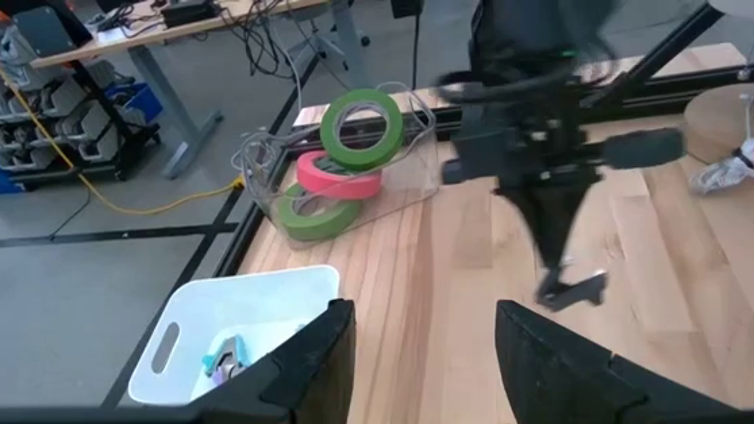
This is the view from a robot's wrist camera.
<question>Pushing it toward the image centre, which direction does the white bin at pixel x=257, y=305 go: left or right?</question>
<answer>right</answer>
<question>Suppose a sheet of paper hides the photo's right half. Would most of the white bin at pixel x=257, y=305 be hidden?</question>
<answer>no</answer>
